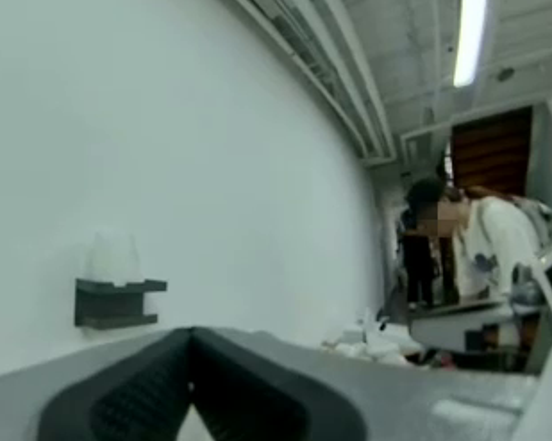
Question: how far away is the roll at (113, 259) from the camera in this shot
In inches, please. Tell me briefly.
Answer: The roll at (113, 259) appears at a camera distance of 22.0 inches.

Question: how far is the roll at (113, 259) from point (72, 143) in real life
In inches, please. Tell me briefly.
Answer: Measured in 3D, the distance from point (72, 143) to the roll at (113, 259) is 11.9 inches.

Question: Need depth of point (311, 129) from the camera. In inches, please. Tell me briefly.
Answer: Seen from the camera, point (311, 129) lies at a depth of 88.0 inches.

